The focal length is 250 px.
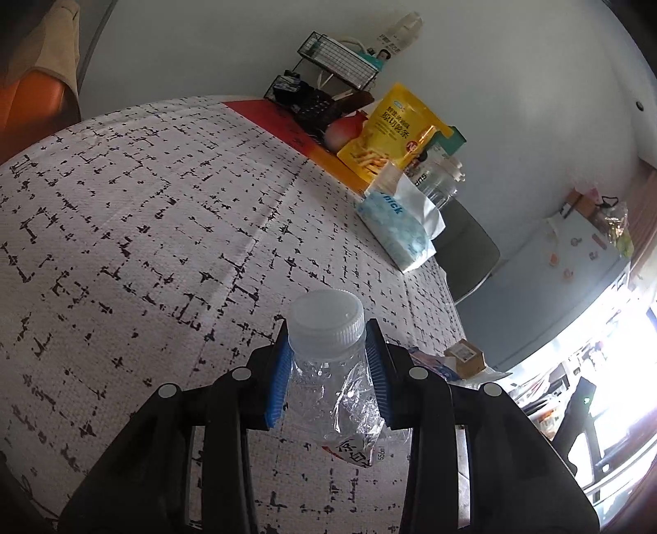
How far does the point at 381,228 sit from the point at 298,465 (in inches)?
14.05

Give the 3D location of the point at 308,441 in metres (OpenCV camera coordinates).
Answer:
(-0.012, 0.111, 0.129)

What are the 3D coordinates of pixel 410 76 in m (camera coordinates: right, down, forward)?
(0.303, -0.690, 0.707)

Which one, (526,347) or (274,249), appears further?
(526,347)

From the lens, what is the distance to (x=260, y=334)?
164 millimetres

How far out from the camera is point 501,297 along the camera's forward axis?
42.45 inches

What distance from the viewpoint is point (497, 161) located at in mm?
857

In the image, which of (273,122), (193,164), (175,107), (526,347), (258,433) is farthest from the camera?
(526,347)

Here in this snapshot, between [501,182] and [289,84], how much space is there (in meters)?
0.969

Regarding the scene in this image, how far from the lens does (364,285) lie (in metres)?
0.297

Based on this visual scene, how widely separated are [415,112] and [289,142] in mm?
365

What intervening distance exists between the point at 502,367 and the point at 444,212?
0.771 metres

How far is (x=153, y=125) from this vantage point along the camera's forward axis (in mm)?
225

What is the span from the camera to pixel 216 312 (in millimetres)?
152

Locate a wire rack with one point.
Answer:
[337, 61]

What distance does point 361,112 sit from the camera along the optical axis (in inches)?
24.23

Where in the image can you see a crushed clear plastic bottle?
[328,369]

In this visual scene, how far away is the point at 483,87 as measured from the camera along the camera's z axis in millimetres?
678

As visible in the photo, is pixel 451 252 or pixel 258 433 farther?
pixel 451 252
